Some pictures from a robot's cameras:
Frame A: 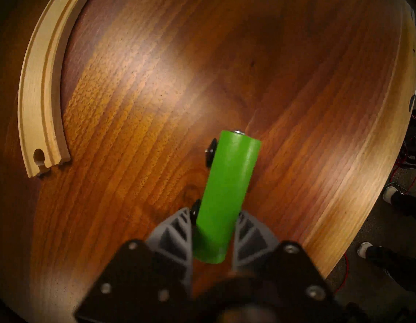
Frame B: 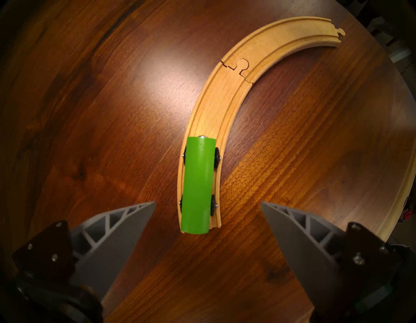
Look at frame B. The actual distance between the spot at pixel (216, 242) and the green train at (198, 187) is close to seven centimetres.
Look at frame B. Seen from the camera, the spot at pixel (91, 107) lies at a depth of sixteen centimetres.
